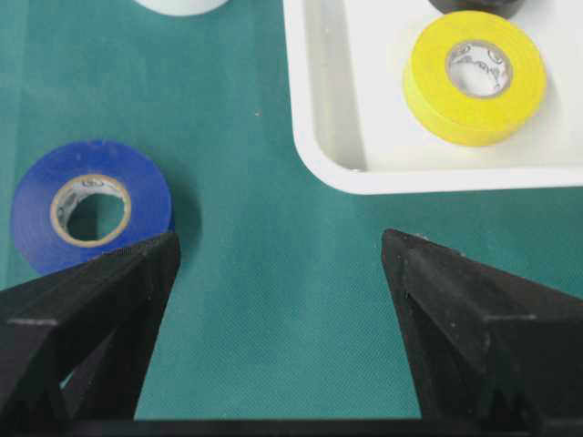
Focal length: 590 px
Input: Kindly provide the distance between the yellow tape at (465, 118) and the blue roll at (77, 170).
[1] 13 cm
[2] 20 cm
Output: 2
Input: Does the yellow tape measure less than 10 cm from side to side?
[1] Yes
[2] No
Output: 1
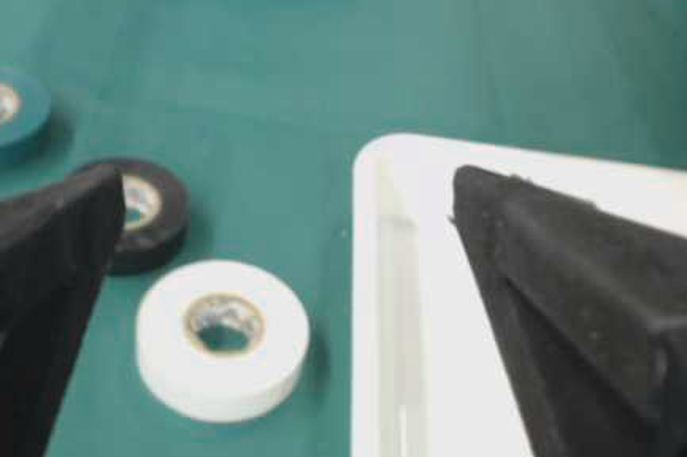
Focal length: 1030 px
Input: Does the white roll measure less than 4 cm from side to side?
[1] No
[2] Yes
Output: 1
